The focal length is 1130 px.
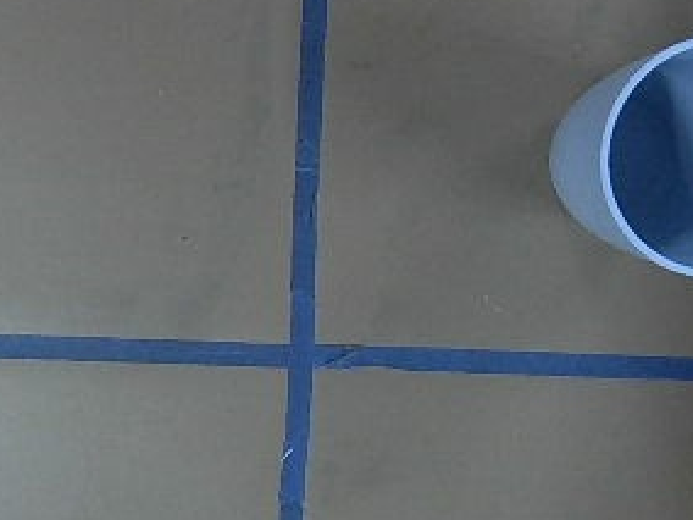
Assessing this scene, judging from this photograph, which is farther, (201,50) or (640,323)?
(640,323)

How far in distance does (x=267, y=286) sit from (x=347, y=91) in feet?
0.280

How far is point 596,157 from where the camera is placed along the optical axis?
1.261ft

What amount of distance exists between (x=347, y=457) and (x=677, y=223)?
163 mm

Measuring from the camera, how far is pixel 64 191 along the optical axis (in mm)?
452

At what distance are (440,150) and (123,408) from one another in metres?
0.168

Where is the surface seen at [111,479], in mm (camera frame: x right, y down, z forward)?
(-97, 91, 464)

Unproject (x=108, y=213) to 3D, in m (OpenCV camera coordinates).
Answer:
(-0.096, -0.019, 0.454)

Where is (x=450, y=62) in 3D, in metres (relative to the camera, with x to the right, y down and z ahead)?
(0.042, -0.080, 0.463)

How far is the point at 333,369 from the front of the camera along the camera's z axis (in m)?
0.469

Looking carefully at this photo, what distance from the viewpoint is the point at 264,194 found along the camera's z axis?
459mm

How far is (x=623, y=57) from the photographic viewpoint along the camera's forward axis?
47.0 centimetres

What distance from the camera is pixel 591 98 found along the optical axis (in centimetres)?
41.7

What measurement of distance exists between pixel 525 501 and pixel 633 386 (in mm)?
66

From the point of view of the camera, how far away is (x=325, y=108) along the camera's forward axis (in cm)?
45.9

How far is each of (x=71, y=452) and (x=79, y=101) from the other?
0.143 metres

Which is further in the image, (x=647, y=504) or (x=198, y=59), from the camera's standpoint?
(x=647, y=504)

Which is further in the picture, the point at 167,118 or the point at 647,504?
the point at 647,504

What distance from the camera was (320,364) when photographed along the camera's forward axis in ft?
1.537

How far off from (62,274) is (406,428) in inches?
6.11

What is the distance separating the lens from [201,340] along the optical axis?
463 mm
